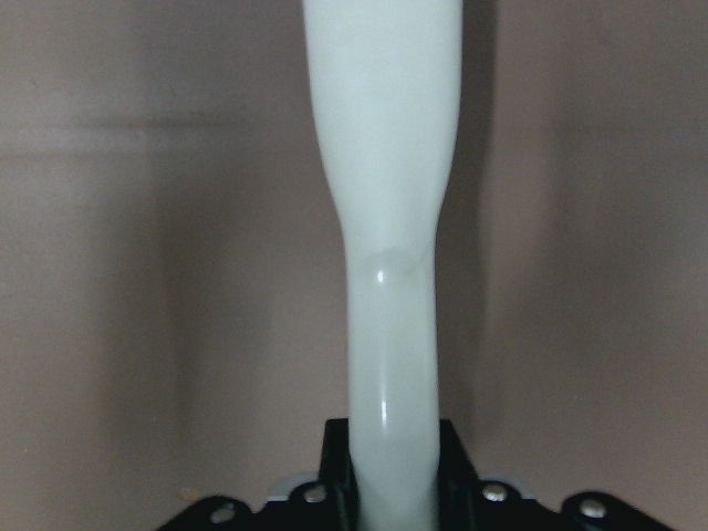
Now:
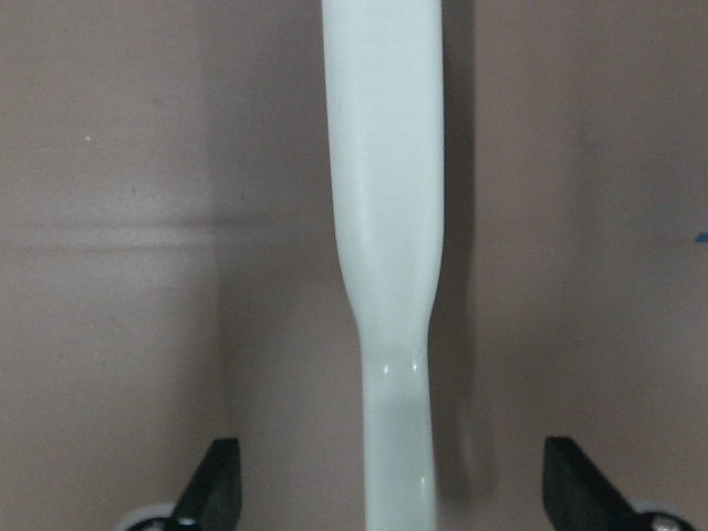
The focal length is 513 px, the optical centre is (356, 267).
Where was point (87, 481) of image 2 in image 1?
[7, 431]
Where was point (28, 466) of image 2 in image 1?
out of view
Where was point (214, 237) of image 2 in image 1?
[138, 142]
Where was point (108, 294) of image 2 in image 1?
[12, 214]
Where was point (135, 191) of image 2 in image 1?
[35, 83]
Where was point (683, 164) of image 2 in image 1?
out of view
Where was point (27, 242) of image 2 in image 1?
out of view
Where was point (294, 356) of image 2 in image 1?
[242, 287]
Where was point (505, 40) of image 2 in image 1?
out of view
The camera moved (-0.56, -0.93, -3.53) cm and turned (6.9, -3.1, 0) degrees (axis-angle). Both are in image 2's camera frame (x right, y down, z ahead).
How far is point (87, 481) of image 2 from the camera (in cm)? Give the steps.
Match in image 1: (7, 431)
Lens distortion: small
With the camera's turn undone = (7, 431) rotated by (-6.9, 3.1, 0) degrees = (31, 495)
Shift in x = 31 - 87 = -56 px
Pixels from centre = 31 - 356 = -325 px
Depth = (focal length * move right - pixels from centre * move ahead) / shift = (513 * (-0.56) - (-325) * (-3.53)) / (-56) = (-287.28 - 1147.25) / (-56) = -1434.53 / (-56) = 25.6 cm
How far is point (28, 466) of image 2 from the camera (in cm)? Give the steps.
Match in image 1: out of view, so can't triangulate
Estimated depth ~ 25.1 cm
